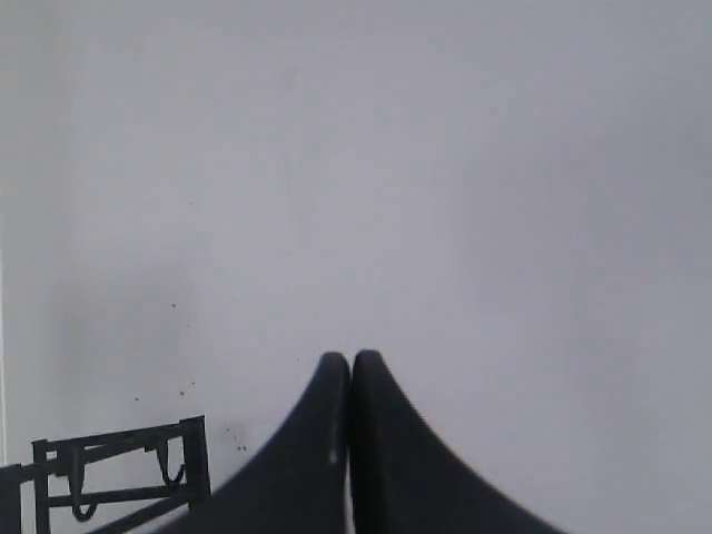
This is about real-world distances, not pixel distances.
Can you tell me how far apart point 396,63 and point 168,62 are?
250 mm

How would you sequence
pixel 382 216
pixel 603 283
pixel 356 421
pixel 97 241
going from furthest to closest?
1. pixel 97 241
2. pixel 382 216
3. pixel 603 283
4. pixel 356 421

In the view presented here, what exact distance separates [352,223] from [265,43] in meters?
0.21

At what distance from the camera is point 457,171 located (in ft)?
1.71

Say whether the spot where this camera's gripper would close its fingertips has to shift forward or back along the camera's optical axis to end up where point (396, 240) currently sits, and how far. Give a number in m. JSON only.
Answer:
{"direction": "forward", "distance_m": 0.408}

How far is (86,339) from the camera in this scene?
594 mm

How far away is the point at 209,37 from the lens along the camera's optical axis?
590mm

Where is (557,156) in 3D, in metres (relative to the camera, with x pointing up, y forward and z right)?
(0.080, 0.502, 0.186)

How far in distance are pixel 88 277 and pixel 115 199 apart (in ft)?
0.29

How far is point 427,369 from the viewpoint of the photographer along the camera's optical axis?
1.683ft

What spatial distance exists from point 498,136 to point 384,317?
20.2cm

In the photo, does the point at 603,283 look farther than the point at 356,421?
Yes

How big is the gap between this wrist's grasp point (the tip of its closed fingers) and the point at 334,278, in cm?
41.9

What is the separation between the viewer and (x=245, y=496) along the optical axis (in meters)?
0.07

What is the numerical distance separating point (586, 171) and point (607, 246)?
2.72 inches

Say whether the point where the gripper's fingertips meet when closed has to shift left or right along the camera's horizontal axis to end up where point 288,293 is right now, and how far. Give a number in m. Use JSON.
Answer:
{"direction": "left", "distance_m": 0.065}

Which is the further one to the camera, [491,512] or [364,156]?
[364,156]

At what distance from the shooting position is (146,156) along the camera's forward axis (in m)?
0.59

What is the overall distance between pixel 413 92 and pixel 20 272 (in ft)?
1.55

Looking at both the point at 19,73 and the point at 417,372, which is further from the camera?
the point at 19,73

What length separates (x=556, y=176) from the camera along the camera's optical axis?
0.50 metres

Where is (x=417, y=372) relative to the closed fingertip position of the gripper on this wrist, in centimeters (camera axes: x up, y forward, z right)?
(-8.9, 39.5, 6.0)

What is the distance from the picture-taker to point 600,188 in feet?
1.61

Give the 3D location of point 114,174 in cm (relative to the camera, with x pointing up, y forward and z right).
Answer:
(7.6, 60.2, -26.2)

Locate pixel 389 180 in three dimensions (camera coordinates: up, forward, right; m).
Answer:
(0.061, 0.534, 0.035)

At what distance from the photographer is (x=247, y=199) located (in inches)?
22.24

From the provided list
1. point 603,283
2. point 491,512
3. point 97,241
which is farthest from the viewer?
point 97,241
